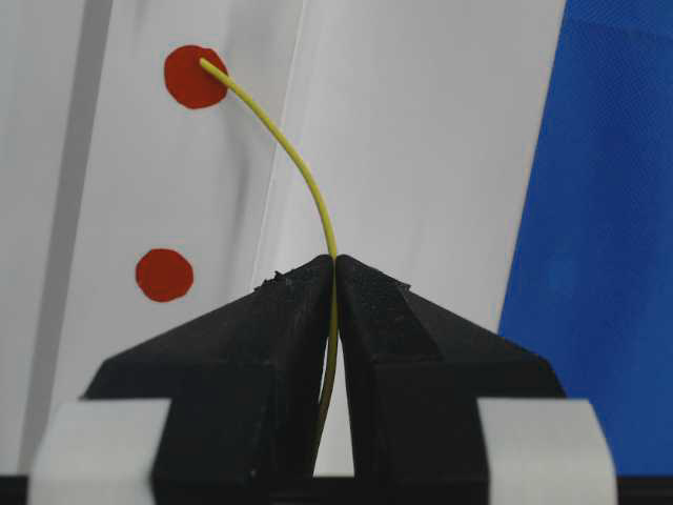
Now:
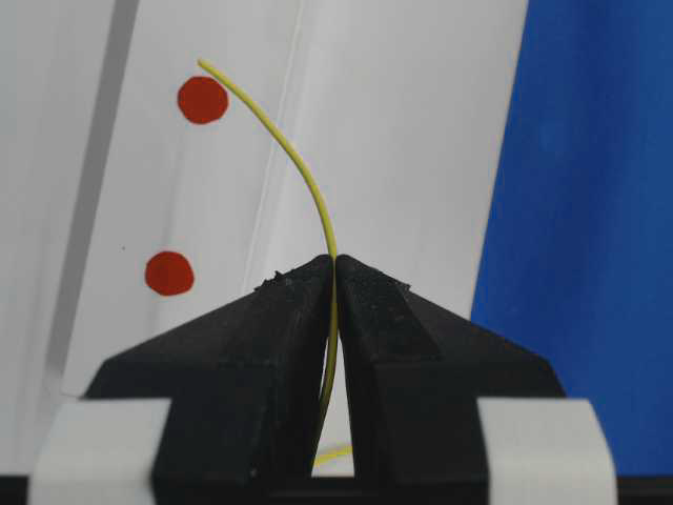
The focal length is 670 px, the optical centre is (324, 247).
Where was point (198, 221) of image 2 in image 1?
hidden
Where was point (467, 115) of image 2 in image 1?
[468, 256]
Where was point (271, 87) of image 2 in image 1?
[243, 257]
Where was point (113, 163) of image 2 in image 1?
[66, 346]
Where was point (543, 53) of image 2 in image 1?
[556, 181]
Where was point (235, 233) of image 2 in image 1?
hidden
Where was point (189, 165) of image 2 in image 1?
hidden
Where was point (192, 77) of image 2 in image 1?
[152, 249]
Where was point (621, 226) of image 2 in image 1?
[638, 372]
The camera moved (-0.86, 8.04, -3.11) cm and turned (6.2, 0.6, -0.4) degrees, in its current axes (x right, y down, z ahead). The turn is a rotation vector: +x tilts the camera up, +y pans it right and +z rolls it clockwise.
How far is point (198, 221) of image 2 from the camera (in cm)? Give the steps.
In image 1: hidden, so can't triangulate
Depth: about 23.3 cm
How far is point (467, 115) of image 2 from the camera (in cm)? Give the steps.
In image 1: (468, 256)
Lens distortion: small
Without the rotation = (468, 256) rotated by (-6.2, -0.6, 0.4) degrees = (461, 330)
Disparity in y = 330 - 115 = 215 px
Pixels from centre = 330 - 247 = 83 px
Depth = (focal length * move down - pixels from centre * move ahead) / disparity = (670 * 8.04 - 83 * (-3.11)) / 215 = (5386.8 - (-258.13)) / 215 = 5644.93 / 215 = 26.3 cm
